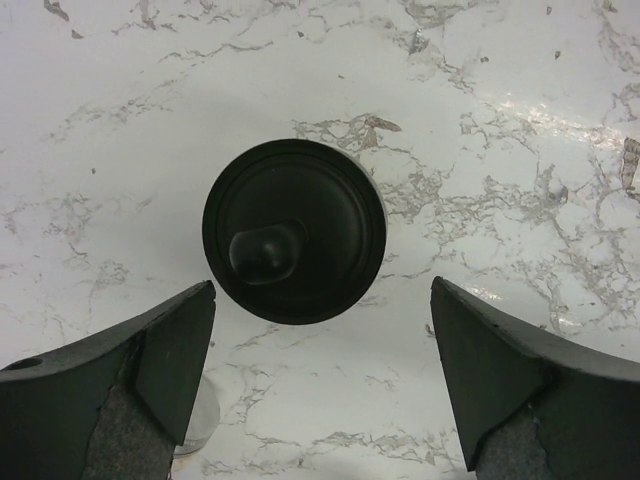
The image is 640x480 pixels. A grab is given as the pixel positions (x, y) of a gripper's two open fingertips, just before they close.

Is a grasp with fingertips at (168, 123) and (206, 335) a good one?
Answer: No

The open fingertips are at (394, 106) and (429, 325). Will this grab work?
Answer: No

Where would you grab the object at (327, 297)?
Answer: [[238, 138], [370, 310]]

